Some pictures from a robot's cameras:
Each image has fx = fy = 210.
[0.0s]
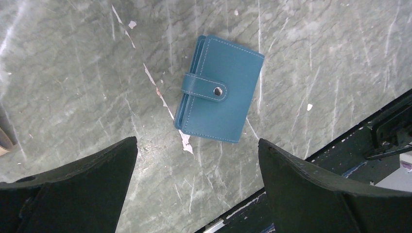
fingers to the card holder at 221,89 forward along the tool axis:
8.1 cm
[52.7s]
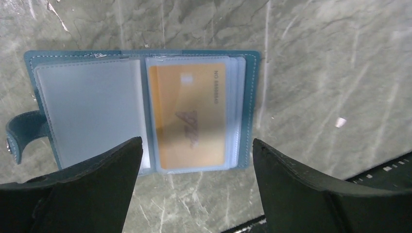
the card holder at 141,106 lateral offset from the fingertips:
left by 4.2 cm
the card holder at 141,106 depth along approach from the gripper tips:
2.3 cm
